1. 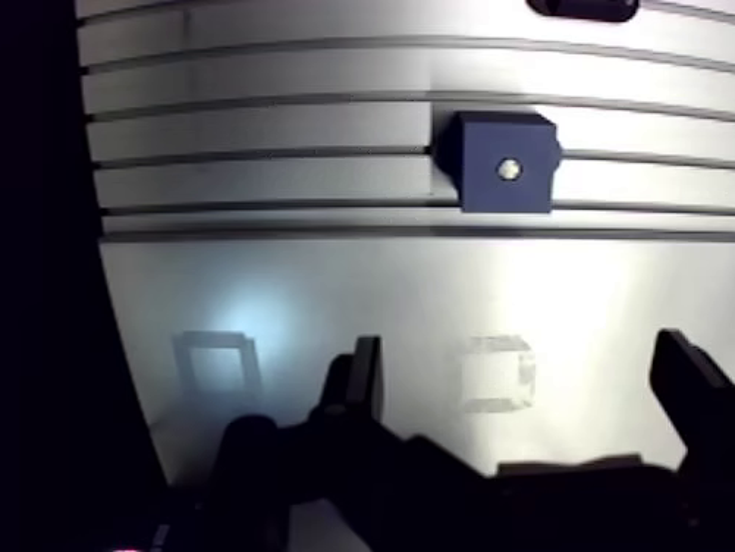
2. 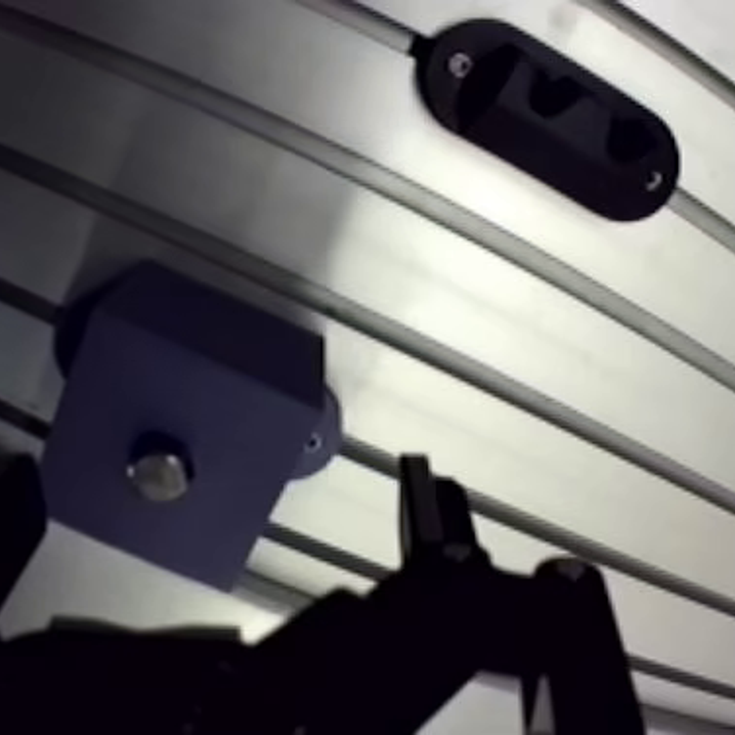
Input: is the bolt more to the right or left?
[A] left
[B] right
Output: A
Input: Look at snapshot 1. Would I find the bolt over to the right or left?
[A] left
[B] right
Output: B
